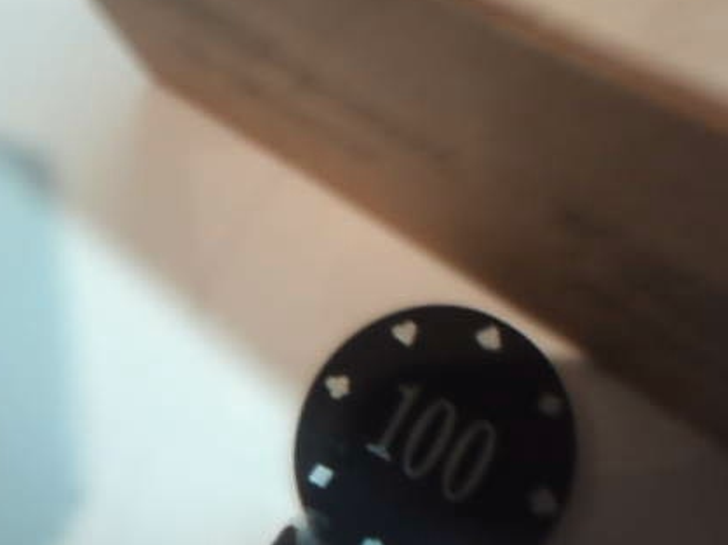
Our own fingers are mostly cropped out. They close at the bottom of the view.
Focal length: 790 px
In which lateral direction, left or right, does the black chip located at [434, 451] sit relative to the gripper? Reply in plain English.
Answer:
With the gripper as reference, the black chip located at [434, 451] sits to the right.
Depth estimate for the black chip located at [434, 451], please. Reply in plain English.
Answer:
From where the picture was taken, the black chip located at [434, 451] is about 0.104 m away.
